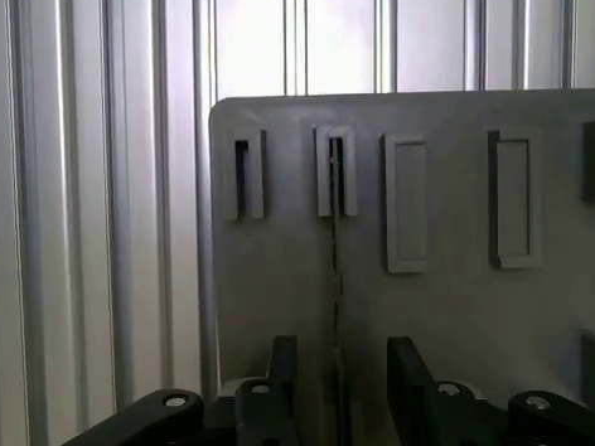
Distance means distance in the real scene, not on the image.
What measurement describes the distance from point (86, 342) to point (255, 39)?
0.155 m

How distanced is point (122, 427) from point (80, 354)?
15.3cm

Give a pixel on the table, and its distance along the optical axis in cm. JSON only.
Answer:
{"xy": [67, 218], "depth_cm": 22.1}

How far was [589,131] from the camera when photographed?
206 mm

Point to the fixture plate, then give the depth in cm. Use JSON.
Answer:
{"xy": [458, 319], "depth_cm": 21.8}

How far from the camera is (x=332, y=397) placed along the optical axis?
0.222 m

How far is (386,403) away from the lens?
8.77 inches

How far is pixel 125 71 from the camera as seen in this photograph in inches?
8.45

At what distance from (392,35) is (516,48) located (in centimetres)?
5.6

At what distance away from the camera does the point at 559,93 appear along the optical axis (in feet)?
0.688

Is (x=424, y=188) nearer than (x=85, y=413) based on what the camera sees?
Yes

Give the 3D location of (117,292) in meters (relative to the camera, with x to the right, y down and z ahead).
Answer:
(-0.081, 0.031, 0.226)

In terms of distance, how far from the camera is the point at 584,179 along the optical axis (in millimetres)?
212

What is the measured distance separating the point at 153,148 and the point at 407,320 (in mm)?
135

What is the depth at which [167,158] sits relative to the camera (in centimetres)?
21.9

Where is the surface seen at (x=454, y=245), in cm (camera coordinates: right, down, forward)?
(6.8, 0.9, 21.4)

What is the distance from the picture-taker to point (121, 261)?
22.5 centimetres

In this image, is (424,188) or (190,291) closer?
(424,188)
